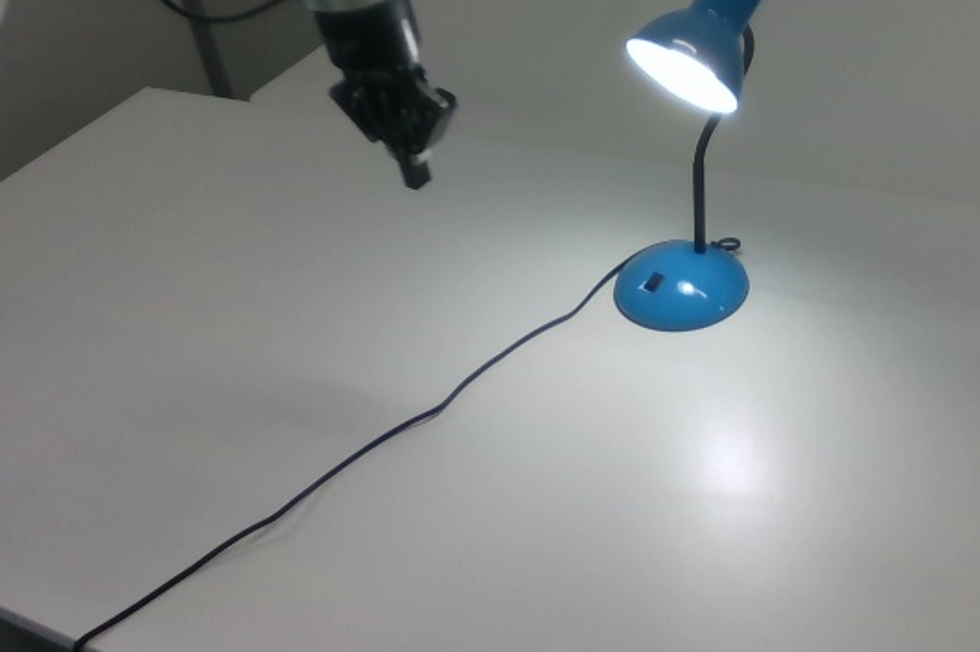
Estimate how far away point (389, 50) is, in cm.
86.6
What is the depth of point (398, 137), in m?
0.927
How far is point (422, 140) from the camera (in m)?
0.911
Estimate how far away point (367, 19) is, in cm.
84.8
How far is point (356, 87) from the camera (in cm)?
91.0
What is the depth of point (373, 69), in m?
0.869
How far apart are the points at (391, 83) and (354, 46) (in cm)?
4.9
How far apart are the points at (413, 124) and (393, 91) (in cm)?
4.1
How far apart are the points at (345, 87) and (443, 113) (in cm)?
10.6
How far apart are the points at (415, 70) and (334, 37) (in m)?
0.069
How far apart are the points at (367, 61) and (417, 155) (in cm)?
10.7
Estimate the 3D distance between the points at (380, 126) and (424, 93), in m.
0.062
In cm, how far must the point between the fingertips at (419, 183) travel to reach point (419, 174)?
2.2
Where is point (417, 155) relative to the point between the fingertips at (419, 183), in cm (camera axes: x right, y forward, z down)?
0.3, -2.7, -2.3
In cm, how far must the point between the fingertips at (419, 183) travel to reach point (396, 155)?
3.7
